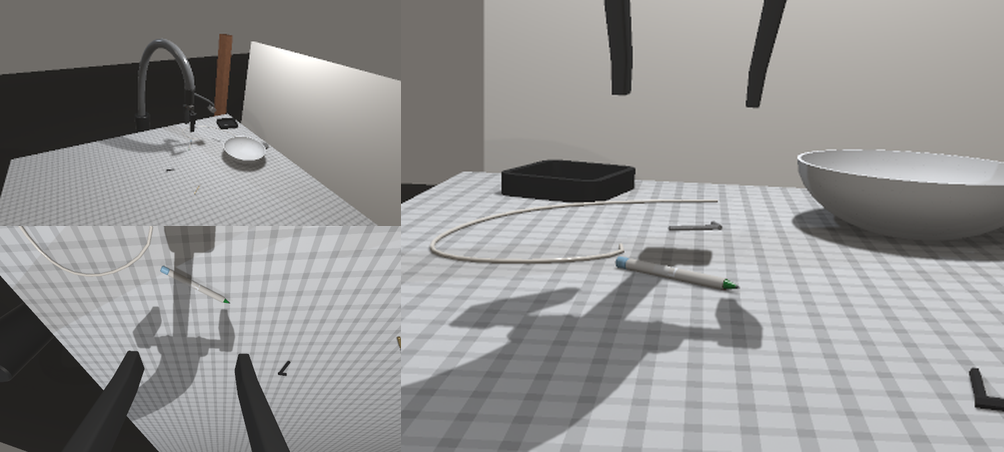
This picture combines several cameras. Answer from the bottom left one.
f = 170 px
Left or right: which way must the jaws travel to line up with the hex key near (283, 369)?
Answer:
Right.
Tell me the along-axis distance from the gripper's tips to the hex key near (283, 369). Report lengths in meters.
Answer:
0.096 meters.
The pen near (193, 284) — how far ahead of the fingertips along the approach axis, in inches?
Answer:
4.0 inches.
